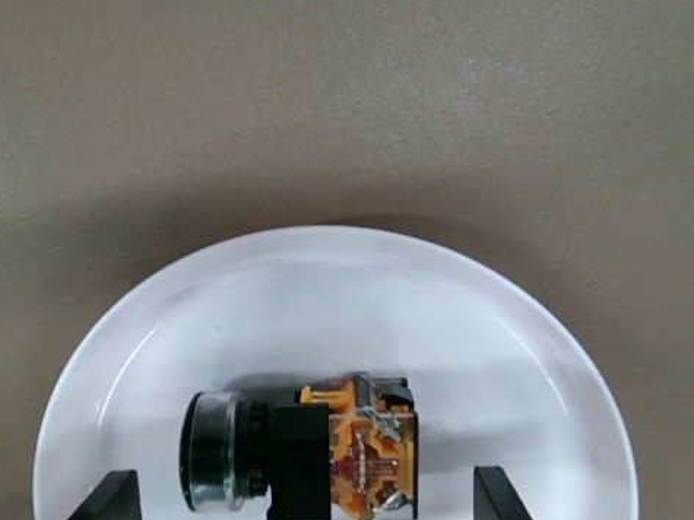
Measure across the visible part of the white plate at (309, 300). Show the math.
Real span ≈ 17.4 cm
Edges: (41, 428), (618, 417)
Apparent span = √((618 - 41)² + (428 - 417)²) = 577 px
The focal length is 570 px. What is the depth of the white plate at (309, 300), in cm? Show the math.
Distance = focal length · real span / apparent span = 570 · 17.4 / 577 = 17.2 cm
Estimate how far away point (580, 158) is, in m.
0.17
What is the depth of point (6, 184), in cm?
17.6
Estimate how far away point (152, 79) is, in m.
0.17
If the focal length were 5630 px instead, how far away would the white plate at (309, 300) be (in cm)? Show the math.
Distance = focal length · real span / apparent span = 5630 · 17.4 / 577 = 169.8 cm
